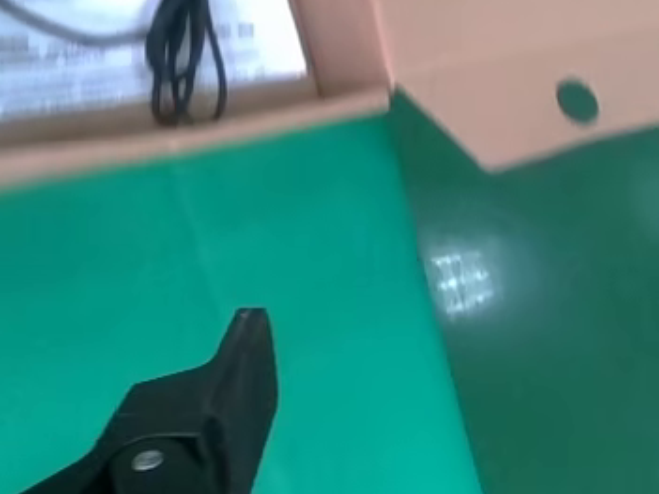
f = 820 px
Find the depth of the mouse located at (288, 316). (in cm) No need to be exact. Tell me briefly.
The camera can't see the mouse from here.
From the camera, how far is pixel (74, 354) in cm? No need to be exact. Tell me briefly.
I'd estimate 32cm.
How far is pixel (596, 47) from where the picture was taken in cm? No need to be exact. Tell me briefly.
I'd estimate 37cm.
